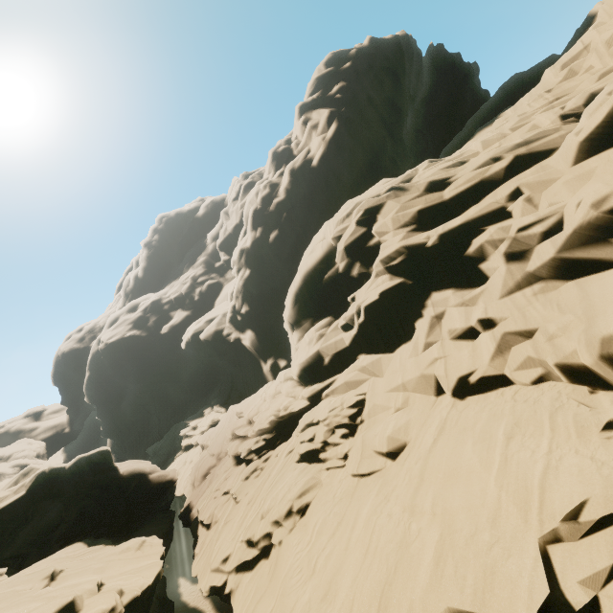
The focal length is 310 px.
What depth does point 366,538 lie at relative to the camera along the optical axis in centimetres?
883

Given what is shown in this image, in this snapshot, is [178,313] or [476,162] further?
[178,313]

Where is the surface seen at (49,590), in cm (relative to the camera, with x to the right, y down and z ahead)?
(-831, 917, 990)

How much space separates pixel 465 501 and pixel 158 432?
200 feet

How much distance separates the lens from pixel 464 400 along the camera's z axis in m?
11.1

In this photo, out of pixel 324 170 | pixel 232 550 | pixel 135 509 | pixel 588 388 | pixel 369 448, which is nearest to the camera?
pixel 588 388

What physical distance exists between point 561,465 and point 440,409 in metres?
5.56

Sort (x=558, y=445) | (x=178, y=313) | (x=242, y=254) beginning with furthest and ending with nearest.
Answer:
(x=178, y=313) → (x=242, y=254) → (x=558, y=445)

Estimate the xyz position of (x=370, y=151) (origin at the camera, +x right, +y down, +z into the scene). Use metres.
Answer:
(7.46, -18.11, 35.88)

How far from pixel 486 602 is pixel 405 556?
2.51m

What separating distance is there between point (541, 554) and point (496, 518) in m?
1.12

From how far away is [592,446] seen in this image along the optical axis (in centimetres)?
606

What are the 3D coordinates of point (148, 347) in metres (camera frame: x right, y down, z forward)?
(-29.86, 7.72, 58.09)

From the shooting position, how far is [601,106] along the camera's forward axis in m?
9.74

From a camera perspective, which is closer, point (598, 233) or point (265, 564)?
point (598, 233)

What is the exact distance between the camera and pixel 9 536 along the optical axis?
17078 mm

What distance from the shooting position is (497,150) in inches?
557

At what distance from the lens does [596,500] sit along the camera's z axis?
5117mm

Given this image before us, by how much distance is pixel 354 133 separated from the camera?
3484 cm

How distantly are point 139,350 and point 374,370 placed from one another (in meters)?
55.0

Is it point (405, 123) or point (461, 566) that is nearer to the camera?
point (461, 566)

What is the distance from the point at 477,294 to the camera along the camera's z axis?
12.2m

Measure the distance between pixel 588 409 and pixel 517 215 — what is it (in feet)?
25.8
